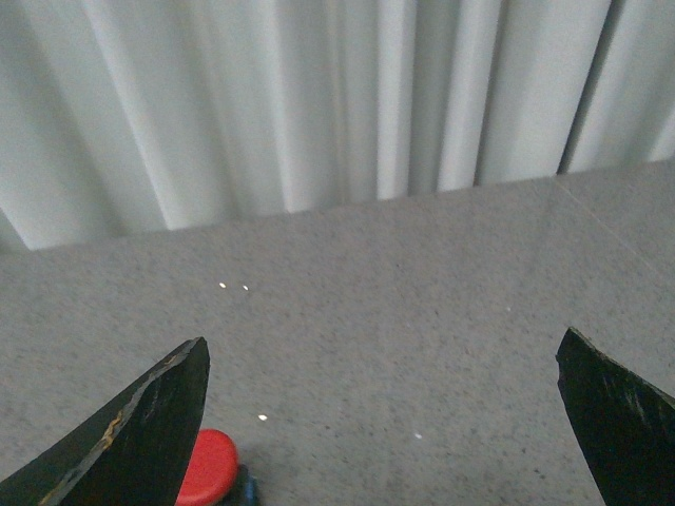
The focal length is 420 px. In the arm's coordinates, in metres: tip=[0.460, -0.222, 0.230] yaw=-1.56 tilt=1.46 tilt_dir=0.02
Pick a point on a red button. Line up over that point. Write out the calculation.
Red button: pixel (212, 468)
Spot straight below the gripper: below the image
Offset right in the image ≈ -0.072 m
Offset up in the image ≈ 0.032 m
Image right, in the arm's axes = (cos(yaw), sin(yaw)) = (cos(-1.56), sin(-1.56)) = (0.011, -1.000)
Image up, in the arm's axes = (-sin(yaw), cos(yaw)) = (1.000, 0.011)
Move = offset right × image right + offset up × image up = -0.072 × (0.011, -1.000) + 0.032 × (1.000, 0.011) = (0.031, 0.072) m
Target = tip + move = (0.460, -0.222) + (0.031, 0.072) = (0.491, -0.150) m
Distance to move = √(0.031² + 0.072²) = 0.078 m
Already lined up (within 0.02 m)? 0.078 ≥ 0.02, so no
